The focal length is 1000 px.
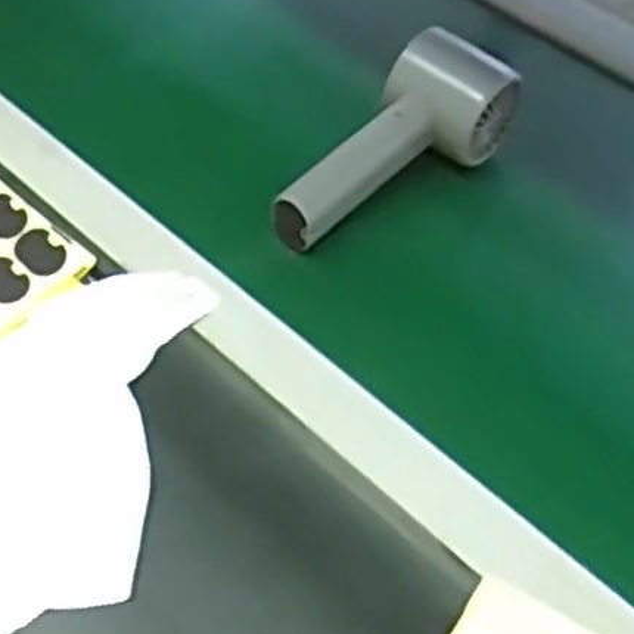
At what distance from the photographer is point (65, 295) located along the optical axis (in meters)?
0.46

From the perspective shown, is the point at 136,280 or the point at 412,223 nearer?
the point at 136,280

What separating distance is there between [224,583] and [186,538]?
2.4 centimetres

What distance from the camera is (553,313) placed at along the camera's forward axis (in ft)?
1.78

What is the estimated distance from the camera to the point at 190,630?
37.4 cm

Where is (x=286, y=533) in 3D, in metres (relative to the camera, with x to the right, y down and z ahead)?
(-0.012, 0.085, 0.393)

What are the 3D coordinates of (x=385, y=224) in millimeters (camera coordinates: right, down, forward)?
(37, -49, 545)

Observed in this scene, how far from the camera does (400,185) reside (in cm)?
55.5

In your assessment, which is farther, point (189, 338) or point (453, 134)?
point (453, 134)

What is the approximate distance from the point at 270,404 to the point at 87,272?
0.11 metres

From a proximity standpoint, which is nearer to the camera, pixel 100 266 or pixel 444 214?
pixel 100 266

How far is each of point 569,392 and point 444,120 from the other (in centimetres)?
15.8

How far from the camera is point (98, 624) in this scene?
37.6cm

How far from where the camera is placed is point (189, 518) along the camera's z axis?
400 mm

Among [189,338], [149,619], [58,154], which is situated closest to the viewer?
[149,619]

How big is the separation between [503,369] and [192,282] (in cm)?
17.5

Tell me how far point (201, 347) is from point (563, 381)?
19.9 centimetres

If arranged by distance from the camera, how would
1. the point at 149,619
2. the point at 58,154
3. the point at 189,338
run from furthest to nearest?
the point at 58,154 > the point at 189,338 > the point at 149,619

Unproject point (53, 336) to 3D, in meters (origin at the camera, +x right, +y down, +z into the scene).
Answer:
(-0.117, 0.009, 0.446)

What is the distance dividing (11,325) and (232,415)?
0.363 feet

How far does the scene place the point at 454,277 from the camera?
54.5 cm

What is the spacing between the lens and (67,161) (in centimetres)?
52.6

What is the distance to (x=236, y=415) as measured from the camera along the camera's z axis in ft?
1.42
